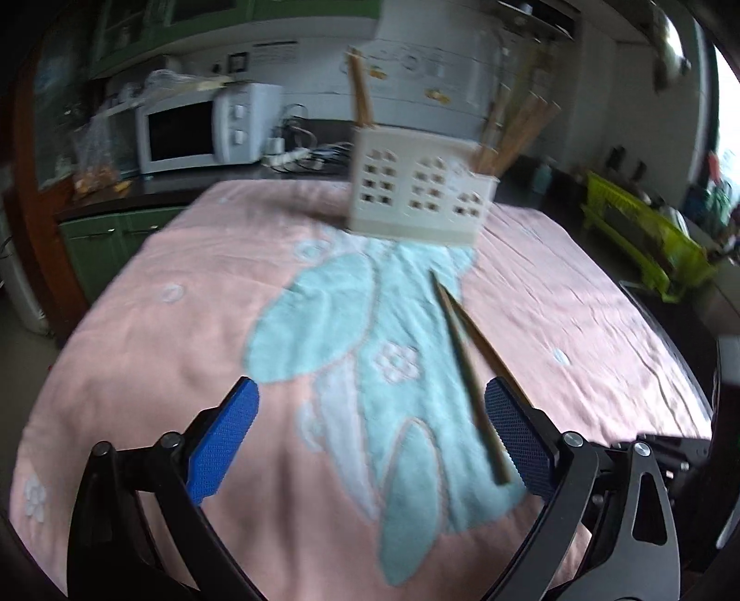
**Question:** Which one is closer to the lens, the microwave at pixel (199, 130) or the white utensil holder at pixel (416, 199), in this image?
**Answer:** The white utensil holder

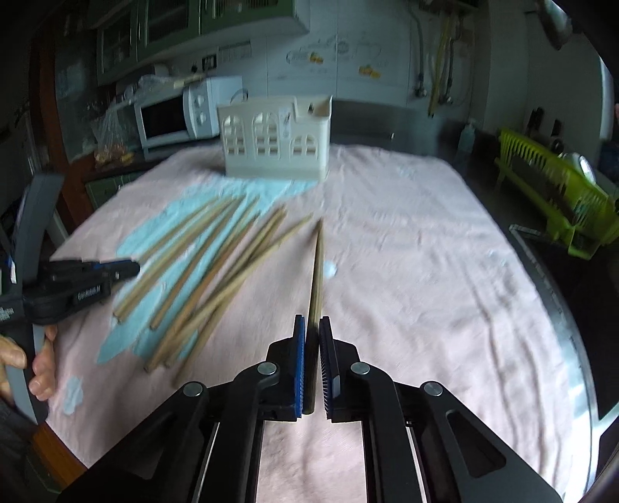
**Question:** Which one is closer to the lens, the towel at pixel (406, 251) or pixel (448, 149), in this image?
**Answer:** The towel at pixel (406, 251)

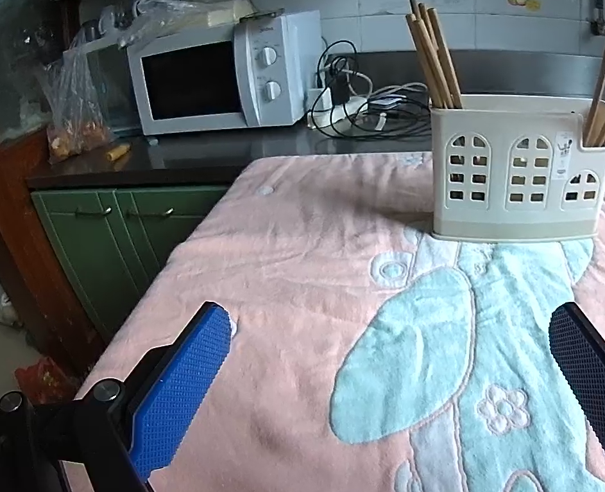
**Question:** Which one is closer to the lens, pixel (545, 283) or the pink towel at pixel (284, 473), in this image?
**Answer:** The pink towel at pixel (284, 473)

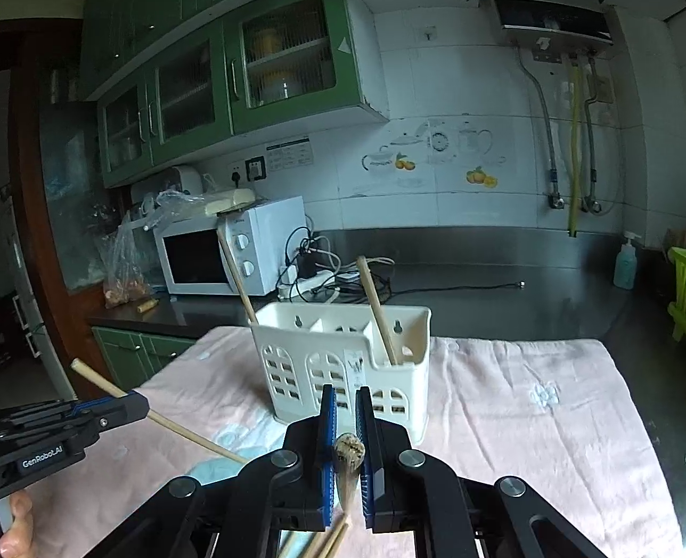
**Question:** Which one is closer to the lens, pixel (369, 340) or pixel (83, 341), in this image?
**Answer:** Pixel (369, 340)

